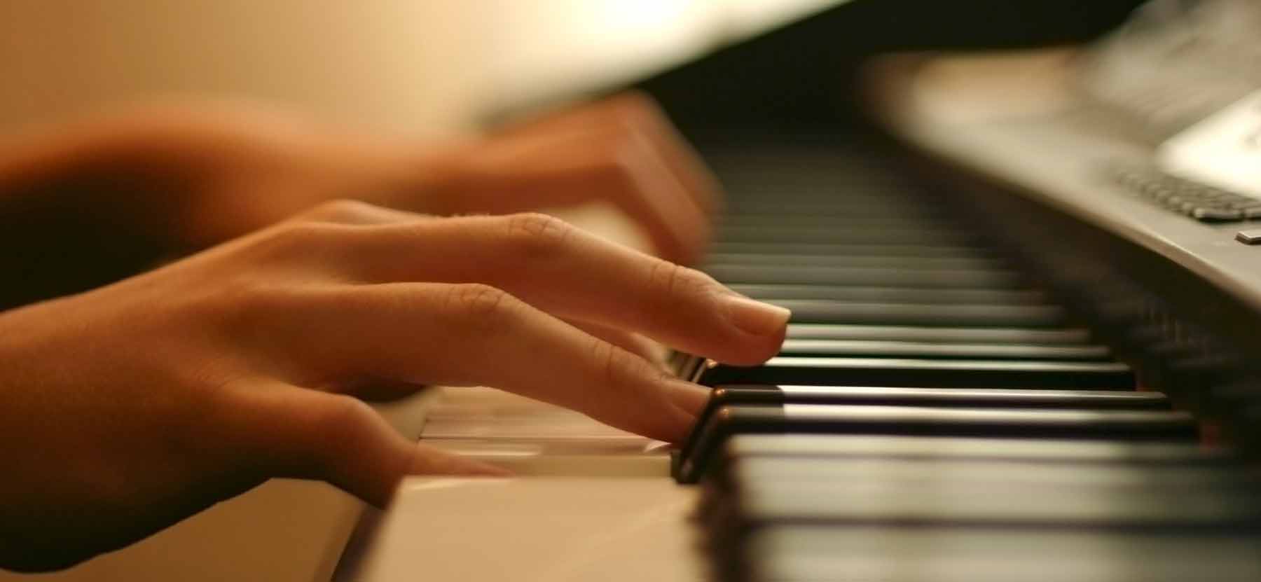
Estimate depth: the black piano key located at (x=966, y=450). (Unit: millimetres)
About 336 mm from the camera.
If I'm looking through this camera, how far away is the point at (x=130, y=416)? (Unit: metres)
Close to 0.380 m.
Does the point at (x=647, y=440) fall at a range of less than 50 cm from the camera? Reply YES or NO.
YES
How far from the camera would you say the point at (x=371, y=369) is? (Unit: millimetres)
It's 384 mm away.
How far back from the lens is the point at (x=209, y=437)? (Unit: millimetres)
Maybe 378 mm.
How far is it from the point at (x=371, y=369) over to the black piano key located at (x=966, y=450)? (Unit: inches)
Around 4.8 in, point to point.
